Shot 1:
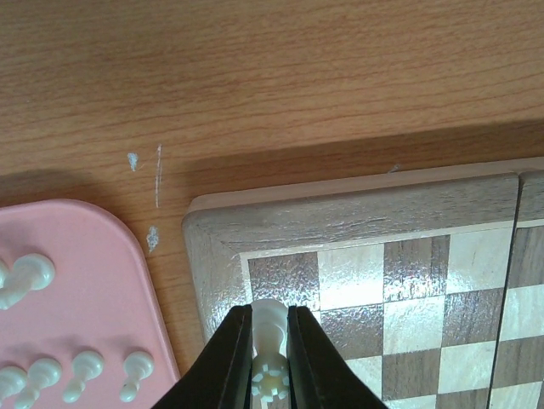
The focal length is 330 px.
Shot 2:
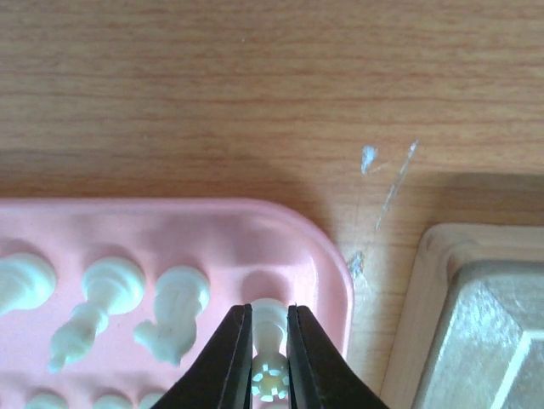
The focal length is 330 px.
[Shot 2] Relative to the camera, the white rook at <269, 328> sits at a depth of 9.9cm.
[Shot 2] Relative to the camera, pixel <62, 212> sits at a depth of 10.2cm.
